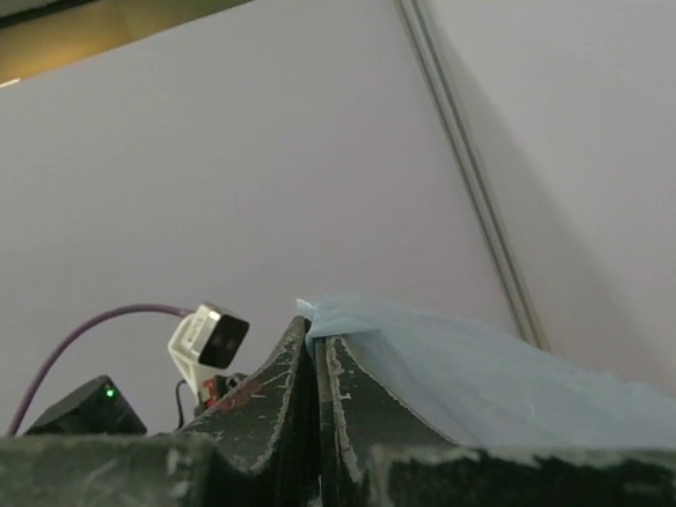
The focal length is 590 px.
| pixel (33, 19) range from camera (inches) | 119.3 |
| lens-to-pixel (633, 236) distance (inches) | 30.3 |
| shallower of pixel (34, 406) and pixel (664, 109) | pixel (664, 109) |
| camera depth of pixel (10, 155) (inches) | 28.8 |
| pixel (413, 4) behind pixel (213, 339) (depth) (inches) | 19.0 |
